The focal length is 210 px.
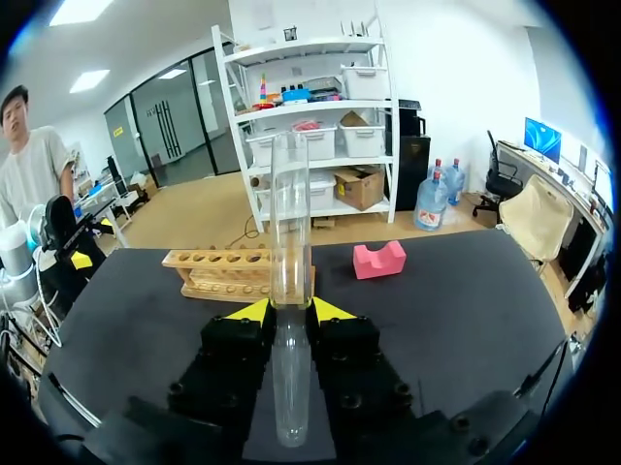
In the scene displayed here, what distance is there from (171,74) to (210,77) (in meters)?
0.855

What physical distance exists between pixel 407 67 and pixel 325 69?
746mm

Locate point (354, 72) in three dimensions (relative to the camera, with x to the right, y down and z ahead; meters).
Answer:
(0.357, -0.963, 0.979)

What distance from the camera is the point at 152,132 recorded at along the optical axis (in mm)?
2893

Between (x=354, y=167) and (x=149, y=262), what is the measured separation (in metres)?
1.561

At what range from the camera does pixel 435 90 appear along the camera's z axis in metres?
1.260

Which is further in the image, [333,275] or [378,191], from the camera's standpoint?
[378,191]

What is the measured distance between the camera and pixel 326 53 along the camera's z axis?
125.3 centimetres

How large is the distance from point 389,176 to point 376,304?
59.69 inches

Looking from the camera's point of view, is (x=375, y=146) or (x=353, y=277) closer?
(x=353, y=277)

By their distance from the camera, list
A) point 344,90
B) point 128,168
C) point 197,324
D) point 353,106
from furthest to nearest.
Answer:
point 128,168, point 344,90, point 353,106, point 197,324

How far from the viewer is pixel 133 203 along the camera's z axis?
276.9cm

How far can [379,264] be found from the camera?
30.7 cm

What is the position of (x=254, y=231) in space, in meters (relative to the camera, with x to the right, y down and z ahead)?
(-0.388, 0.047, 1.840)

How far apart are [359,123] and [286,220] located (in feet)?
5.169

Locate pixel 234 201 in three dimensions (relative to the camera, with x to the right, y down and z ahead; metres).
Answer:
(-0.772, -0.305, 2.422)

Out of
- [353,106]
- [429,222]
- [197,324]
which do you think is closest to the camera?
[197,324]

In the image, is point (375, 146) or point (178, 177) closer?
point (375, 146)

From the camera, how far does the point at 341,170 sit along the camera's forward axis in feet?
5.152

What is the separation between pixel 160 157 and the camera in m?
3.201

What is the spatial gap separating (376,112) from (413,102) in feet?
1.226

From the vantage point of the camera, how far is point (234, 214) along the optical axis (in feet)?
7.061

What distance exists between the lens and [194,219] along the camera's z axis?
2212 mm
